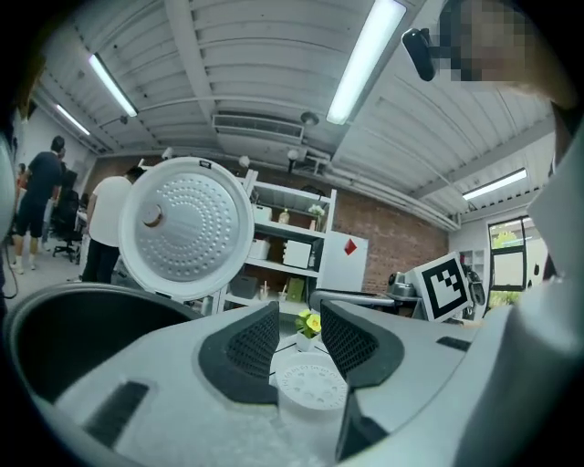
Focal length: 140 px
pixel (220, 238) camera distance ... 0.2 m.
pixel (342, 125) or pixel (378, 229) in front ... Pixel (342, 125).
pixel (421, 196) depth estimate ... 2.1 m.
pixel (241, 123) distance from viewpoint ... 1.4 m.
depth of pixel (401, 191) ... 2.4 m.
